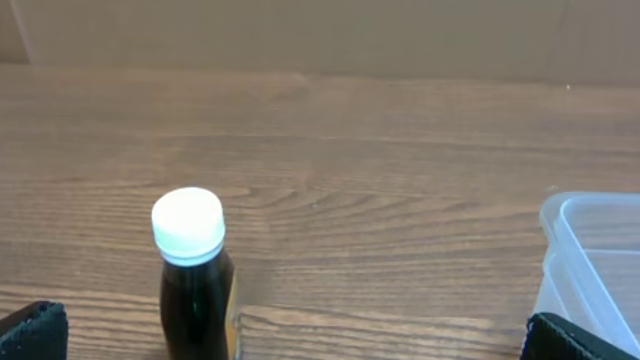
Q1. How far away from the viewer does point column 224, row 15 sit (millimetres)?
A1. Looks like 564mm.

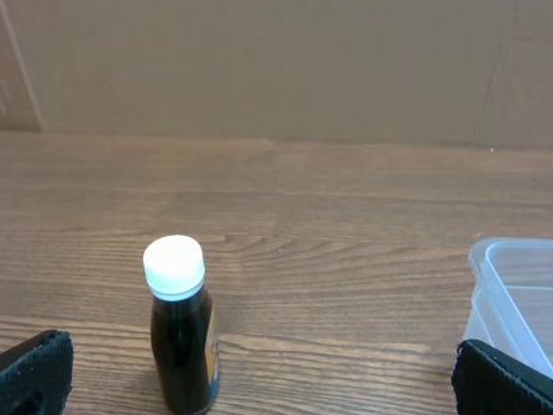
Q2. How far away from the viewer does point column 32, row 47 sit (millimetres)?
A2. Looks like 556mm.

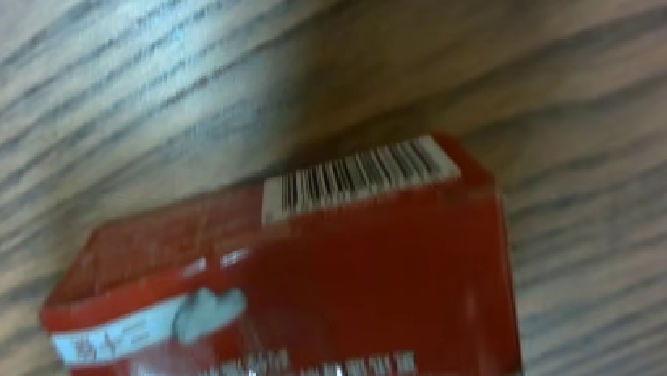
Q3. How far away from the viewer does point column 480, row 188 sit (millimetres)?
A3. Looks like 76mm.

